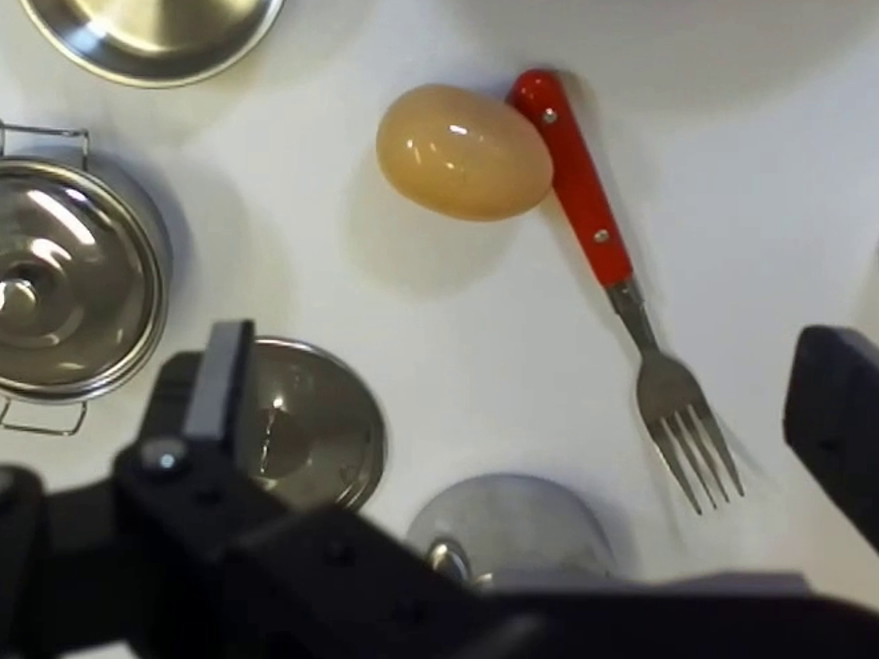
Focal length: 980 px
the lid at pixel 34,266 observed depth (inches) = 14
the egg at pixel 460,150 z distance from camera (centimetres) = 32
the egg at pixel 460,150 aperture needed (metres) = 0.04
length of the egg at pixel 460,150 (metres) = 0.06
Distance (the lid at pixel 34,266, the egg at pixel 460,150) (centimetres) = 16
